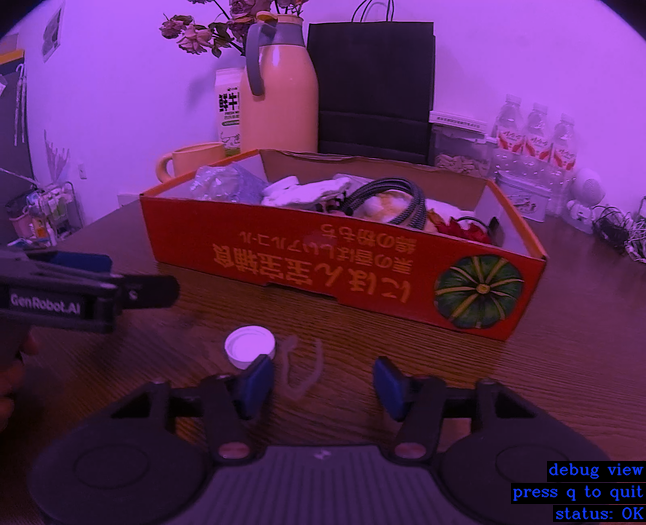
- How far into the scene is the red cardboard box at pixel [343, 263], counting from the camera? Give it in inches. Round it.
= 8
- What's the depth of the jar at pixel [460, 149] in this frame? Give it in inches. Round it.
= 17
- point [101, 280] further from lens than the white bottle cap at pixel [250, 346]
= no
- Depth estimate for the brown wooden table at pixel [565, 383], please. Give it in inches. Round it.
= 6
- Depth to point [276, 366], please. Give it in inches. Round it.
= 7
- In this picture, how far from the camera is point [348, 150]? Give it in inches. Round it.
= 21
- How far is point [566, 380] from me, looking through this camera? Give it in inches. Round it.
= 6
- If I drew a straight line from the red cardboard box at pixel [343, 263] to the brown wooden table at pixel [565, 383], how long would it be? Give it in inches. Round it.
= 7
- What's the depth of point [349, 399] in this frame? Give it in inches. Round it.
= 6
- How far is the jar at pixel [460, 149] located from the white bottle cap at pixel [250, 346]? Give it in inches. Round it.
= 19
